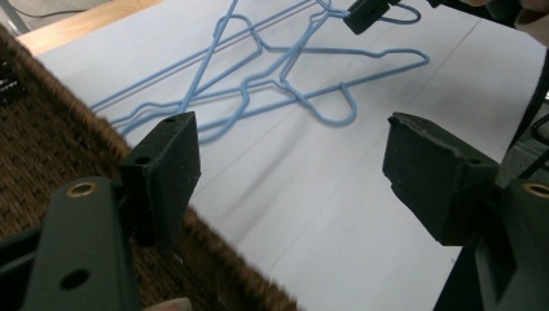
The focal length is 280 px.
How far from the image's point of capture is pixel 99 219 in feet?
0.204

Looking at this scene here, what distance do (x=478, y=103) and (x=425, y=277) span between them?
231mm

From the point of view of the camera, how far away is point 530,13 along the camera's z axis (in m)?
0.257

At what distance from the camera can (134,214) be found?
0.257 ft

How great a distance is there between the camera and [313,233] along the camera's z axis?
23.4 cm

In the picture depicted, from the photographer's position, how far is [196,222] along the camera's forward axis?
0.374 ft

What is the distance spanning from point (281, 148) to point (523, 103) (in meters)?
0.300

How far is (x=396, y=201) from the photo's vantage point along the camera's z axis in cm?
25.5

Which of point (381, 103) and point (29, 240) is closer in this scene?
point (29, 240)

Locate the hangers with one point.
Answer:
[285,83]

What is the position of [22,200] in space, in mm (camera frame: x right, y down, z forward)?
(-212, 38, 235)

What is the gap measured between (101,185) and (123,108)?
266 millimetres

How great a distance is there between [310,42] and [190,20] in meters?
0.177

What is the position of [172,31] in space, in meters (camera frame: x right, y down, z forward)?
(-0.141, -0.173, 0.390)

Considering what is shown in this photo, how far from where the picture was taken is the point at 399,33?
1.342 ft

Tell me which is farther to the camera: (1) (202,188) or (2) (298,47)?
(2) (298,47)

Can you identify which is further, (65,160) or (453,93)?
(453,93)

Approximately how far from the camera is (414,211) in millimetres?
95
